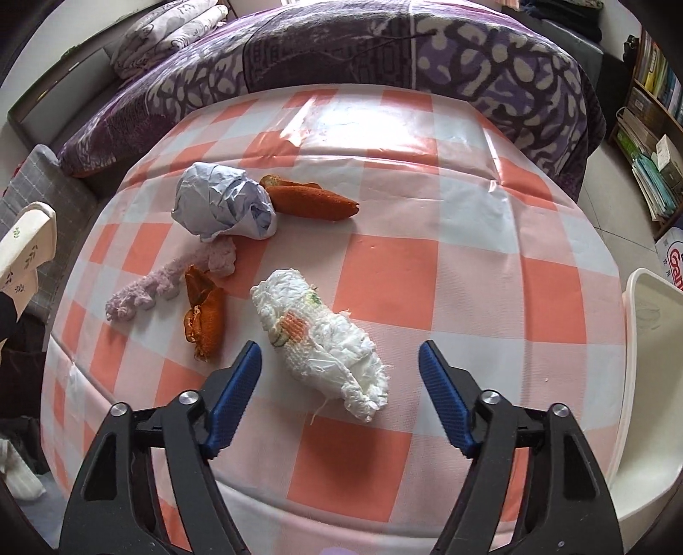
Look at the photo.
(1) To grasp the frayed white cloth roll located at <320, 337>, what opening width is needed, in centimetres?
Solution: 3.7 cm
(2) Which sits closer to the camera, the fuzzy lilac strip located at <171, 277> or the smaller orange scrap located at <204, 315>, in this frame?
Solution: The smaller orange scrap
(3) Estimate how far from the lens the frayed white cloth roll located at <320, 337> is. (Unit: centimetres)
Solution: 11.4 cm
(4) Compute the depth of the crumpled grey paper ball located at <223, 204> in camera coordinates. (Unit: centimetres)
Solution: 14.5 cm
